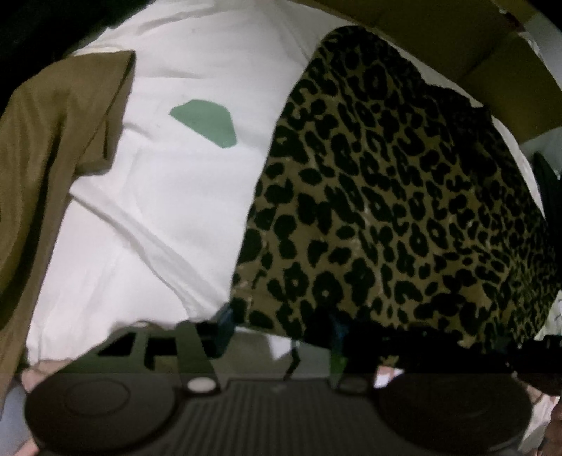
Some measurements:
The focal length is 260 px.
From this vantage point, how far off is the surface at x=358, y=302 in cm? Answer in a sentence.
The surface at x=358, y=302 sits about 17.2 centimetres away.
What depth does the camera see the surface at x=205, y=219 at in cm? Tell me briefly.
Close to 15.9 centimetres.
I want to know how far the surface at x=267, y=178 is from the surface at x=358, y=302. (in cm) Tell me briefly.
About 10.6 centimetres.
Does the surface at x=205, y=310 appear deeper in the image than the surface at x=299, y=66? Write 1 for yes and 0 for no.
0
